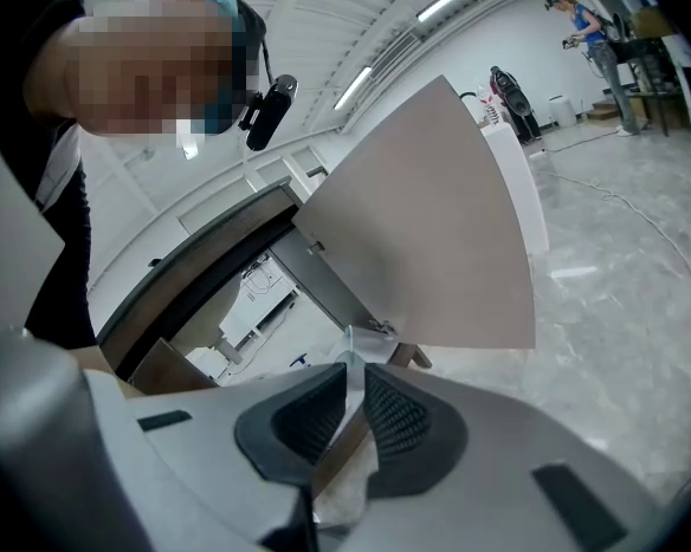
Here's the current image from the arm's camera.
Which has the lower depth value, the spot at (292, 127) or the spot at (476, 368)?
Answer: the spot at (476, 368)
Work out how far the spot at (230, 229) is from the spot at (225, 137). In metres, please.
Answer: 3.50 m
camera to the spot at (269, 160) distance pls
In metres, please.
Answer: 3.48 m
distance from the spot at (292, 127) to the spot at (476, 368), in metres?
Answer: 4.98 m
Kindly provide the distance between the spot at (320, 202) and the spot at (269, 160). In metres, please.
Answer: 4.36 m
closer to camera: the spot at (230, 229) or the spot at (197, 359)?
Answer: the spot at (230, 229)
